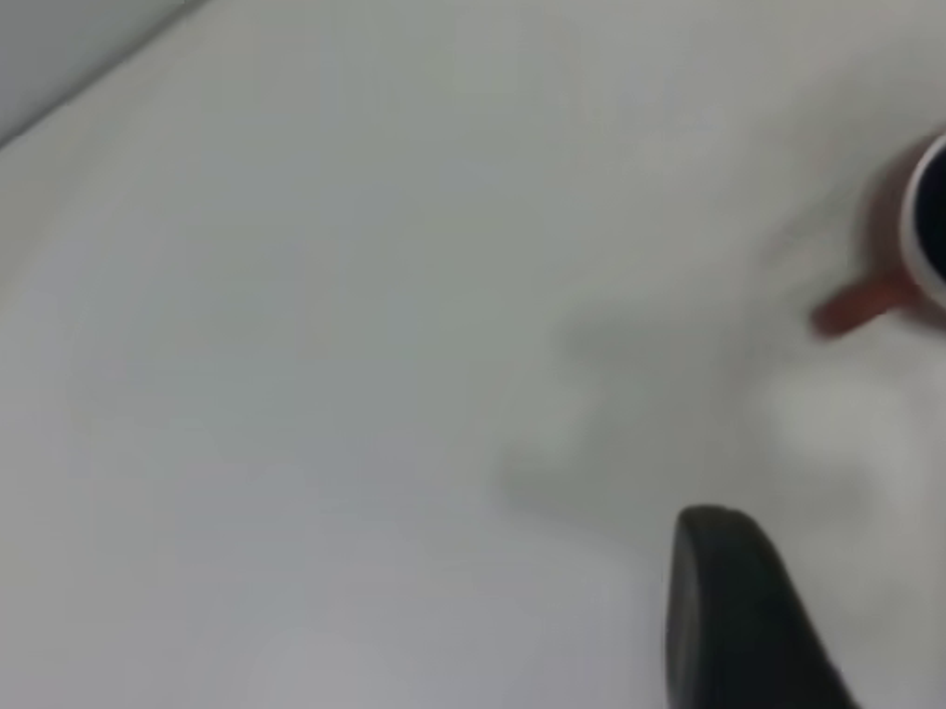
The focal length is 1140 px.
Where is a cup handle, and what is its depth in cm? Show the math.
Pixel: (878, 294)
Edges: (814, 324), (912, 281)
Size in pixels = √((912 - 814)² + (324 - 281)²) = 107 px
True size ≈ 4.8 cm
Depth = focal length × true size / size in pixels = 1140 × 4.8 / 107 = 51.1 cm
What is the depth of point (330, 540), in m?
0.595
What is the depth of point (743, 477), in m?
0.546
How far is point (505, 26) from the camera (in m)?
0.583
